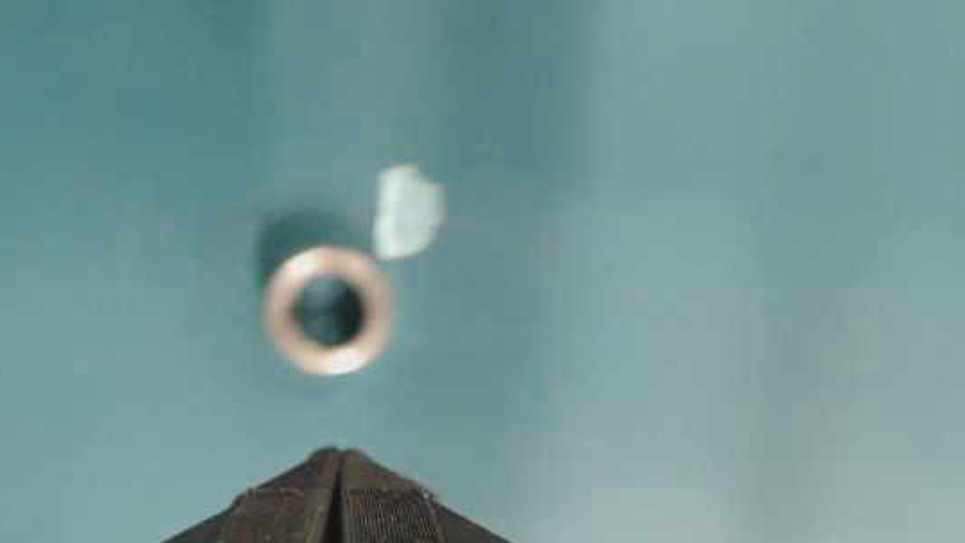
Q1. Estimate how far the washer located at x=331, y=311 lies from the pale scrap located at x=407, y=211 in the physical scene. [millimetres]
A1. Close to 24 mm.

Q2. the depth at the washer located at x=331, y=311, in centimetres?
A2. Estimated at 23 cm.

